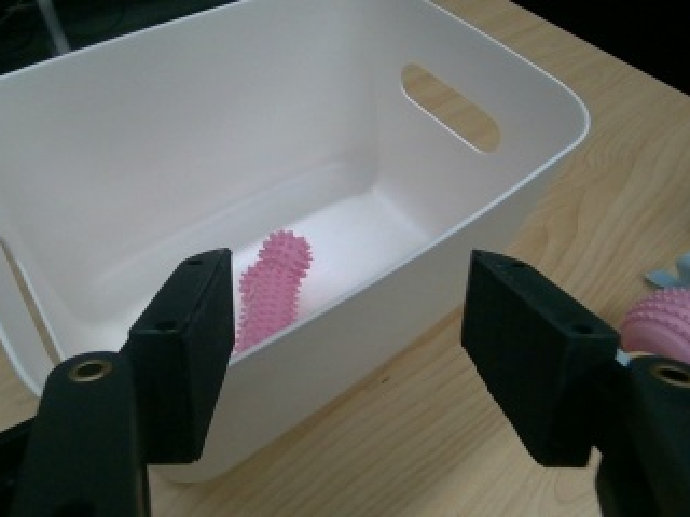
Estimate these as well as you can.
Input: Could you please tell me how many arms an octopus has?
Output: Eight arms.
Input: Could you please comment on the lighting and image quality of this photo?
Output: The photo is rather dim and slightly soft, but the main objects are easy to make out.
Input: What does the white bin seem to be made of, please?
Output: Smooth plastic, it seems.
Input: Figure out whether the bin floor at column 339, row 255 or the bin wall at column 537, row 91 is nearer the camera.
Output: bin wall
Input: For this image, determine the depth of the spot at pixel column 143, row 246. Answer in cm.
Output: 31.9
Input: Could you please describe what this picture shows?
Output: A dark two-fingered gripper is held over a white bin on a wooden-looking table, with a spiky pink object inside the bin and another pink object off to the right.
Input: Find which of the spot at pixel column 371, row 337 and the spot at pixel column 87, row 315 lies farther from the camera.
Output: spot at pixel column 87, row 315
Input: Is the spot at pixel column 236, row 468 less than 40 cm from the camera?
Output: yes
